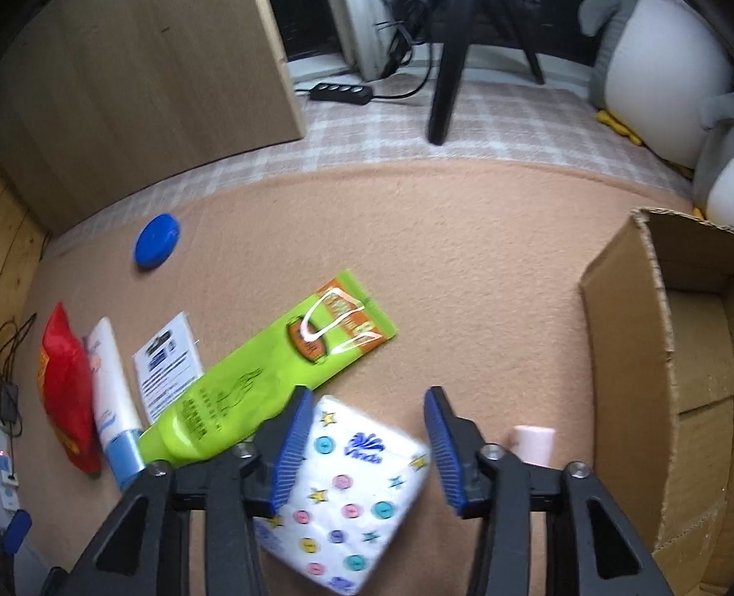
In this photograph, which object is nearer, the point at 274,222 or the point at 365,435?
the point at 365,435

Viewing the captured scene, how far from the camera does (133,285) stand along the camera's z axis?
206 mm

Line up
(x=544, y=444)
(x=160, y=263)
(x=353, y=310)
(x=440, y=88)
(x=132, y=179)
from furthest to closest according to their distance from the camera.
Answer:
(x=132, y=179) > (x=160, y=263) > (x=440, y=88) > (x=353, y=310) > (x=544, y=444)

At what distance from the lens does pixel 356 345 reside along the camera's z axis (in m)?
0.144

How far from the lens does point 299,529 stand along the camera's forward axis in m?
0.090

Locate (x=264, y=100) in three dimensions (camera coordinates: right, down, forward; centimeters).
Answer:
(-8.4, -16.5, 20.0)

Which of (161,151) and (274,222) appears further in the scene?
(161,151)

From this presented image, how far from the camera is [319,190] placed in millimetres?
198

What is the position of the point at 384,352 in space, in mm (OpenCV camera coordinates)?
(9, 27, 147)

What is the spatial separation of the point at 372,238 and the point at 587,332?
13.4 centimetres

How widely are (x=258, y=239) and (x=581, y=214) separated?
0.218 meters

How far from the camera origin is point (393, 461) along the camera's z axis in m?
0.102

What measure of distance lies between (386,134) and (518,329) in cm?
17.7

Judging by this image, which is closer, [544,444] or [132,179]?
[544,444]

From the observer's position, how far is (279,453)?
76 millimetres

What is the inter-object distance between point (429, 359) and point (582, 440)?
0.304ft

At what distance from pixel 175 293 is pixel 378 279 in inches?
5.91

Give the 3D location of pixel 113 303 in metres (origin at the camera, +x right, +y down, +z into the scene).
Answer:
(-0.236, 0.001, 0.206)

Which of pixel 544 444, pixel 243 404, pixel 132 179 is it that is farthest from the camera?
pixel 132 179

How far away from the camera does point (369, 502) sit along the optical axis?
0.312 feet

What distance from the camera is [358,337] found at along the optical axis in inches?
5.76

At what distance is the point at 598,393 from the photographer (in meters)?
0.111

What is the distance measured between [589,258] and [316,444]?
0.587ft
